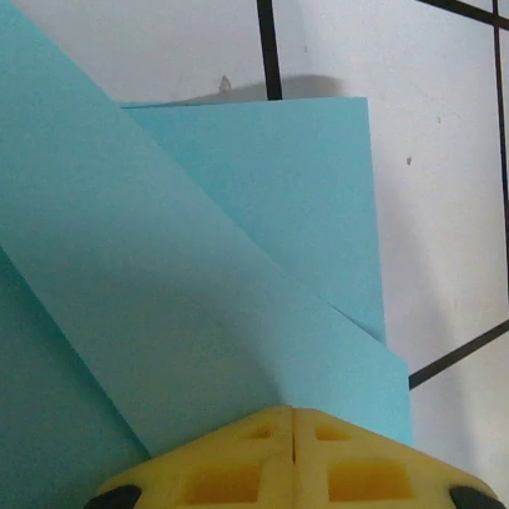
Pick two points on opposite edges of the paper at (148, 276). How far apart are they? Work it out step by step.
Physical size ≈ 3.0 cm
Opposite edges: (79, 353), (214, 205)
Size in the image = √((214 - 79)² + (353 - 205)²) = 200 px
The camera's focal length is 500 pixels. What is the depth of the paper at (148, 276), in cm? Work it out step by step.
Depth = focal length · physical size / size in the image = 500 · 3.0 / 200 = 7.5 cm
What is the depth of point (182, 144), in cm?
7.7
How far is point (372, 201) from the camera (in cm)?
10.4
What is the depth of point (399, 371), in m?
0.114
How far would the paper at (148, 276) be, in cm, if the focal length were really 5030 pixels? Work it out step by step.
Depth = focal length · physical size / size in the image = 5030 · 3.0 / 200 = 75.5 cm
